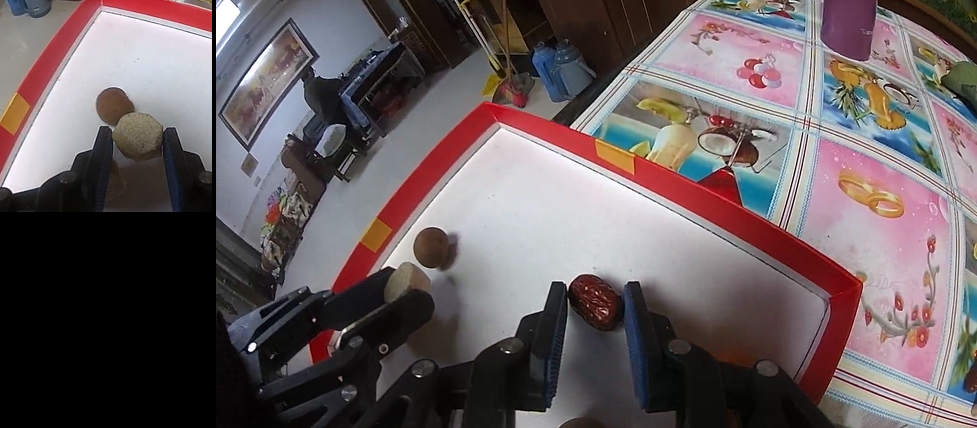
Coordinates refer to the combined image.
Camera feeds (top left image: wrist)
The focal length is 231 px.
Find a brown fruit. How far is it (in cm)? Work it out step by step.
Pixel: (112, 104)
Edges: (99, 116), (126, 94)
Size in the image = √((126 − 99)² + (116 − 94)²) = 35 px
True size ≈ 2.1 cm
Distance = focal length × true size / size in the image = 231 × 2.1 / 35 = 13.9 cm
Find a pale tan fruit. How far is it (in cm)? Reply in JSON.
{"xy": [138, 137], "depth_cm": 11.4}
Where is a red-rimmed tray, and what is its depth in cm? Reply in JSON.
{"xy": [20, 98], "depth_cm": 13.6}
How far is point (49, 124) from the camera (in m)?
0.151
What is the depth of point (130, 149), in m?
0.112
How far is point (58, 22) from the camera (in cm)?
137.8
